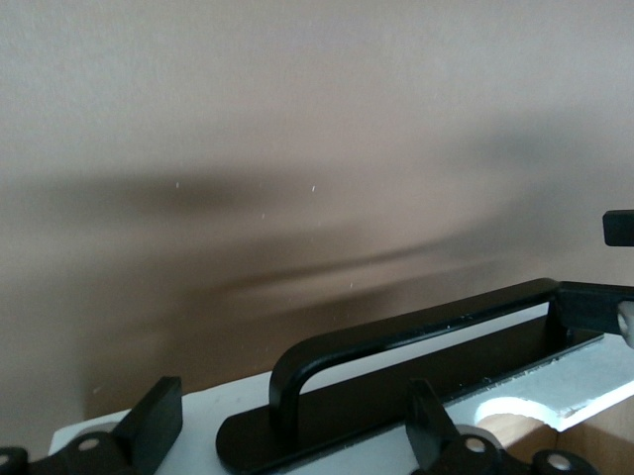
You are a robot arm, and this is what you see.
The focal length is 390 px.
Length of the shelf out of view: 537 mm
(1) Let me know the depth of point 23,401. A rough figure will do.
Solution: 24 centimeters
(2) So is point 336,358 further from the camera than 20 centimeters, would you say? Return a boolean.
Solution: False
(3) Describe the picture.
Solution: A close-up view shows a black handle on a white surface, with black gripper parts at the edges and a blurry, shiny brownish-grey surface behind.
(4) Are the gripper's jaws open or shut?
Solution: The gripper's jaws are open, with a wide gap between them.
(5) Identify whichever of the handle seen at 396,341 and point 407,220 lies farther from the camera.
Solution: Point 407,220
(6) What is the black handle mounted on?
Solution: It is mounted on a flat white surface.
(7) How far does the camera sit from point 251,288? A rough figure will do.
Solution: 29 centimeters
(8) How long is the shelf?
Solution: The shelf is 537 mm long.
